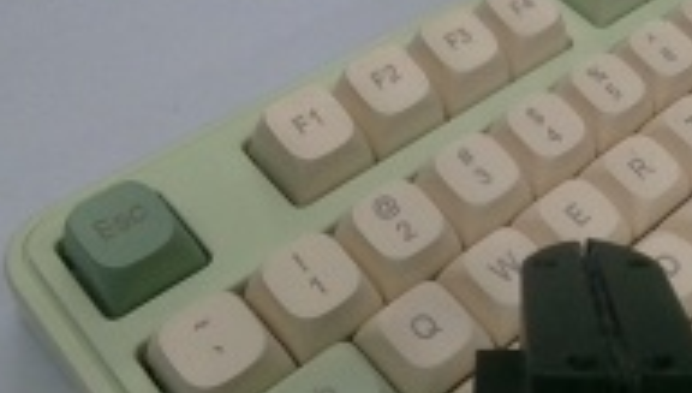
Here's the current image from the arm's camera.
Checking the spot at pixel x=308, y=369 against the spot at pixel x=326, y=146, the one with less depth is the spot at pixel x=308, y=369.
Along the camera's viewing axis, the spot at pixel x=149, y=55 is 0.227 m out.
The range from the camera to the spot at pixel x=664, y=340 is 0.071 m.
